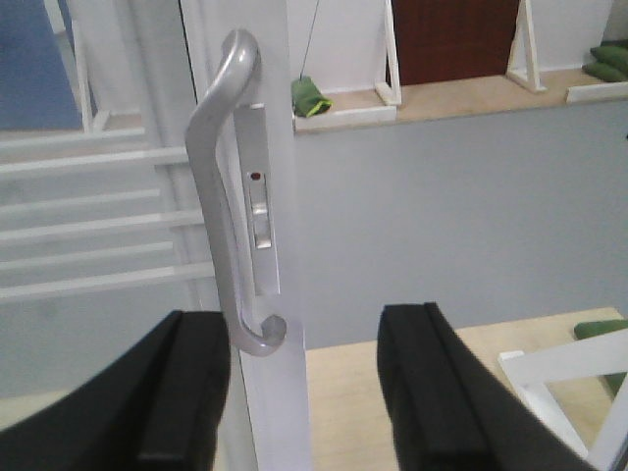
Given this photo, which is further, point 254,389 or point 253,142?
point 254,389

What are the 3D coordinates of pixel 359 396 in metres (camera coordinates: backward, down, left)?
(-1.293, 0.482, -0.143)

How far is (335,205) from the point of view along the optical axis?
2077mm

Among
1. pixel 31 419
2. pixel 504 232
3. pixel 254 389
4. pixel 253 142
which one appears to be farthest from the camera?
pixel 504 232

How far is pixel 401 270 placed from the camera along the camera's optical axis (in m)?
1.725

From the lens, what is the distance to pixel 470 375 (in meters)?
0.090

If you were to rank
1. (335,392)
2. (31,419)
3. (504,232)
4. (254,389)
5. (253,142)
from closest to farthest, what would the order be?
(31,419) < (253,142) < (254,389) < (335,392) < (504,232)

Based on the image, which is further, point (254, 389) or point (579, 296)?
point (579, 296)

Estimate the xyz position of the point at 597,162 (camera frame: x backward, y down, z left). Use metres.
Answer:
(-2.255, -0.236, -1.331)

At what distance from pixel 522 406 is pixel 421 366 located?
18mm

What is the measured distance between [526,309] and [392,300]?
0.410m

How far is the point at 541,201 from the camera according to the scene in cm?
202.4

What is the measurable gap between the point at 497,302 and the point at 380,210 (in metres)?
0.621

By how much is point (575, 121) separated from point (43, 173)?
9.069ft

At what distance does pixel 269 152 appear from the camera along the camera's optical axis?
0.443 meters

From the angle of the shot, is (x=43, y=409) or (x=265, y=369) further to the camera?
(x=265, y=369)

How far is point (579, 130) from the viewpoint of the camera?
2.517 metres

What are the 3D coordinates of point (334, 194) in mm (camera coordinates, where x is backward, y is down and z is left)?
(-2141, -85, -128)

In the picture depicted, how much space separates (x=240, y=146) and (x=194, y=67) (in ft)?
0.254

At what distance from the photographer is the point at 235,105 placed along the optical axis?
1.239ft

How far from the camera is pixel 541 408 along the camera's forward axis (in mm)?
1212

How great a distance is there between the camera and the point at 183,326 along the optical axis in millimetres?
106

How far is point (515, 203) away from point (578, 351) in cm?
106.5
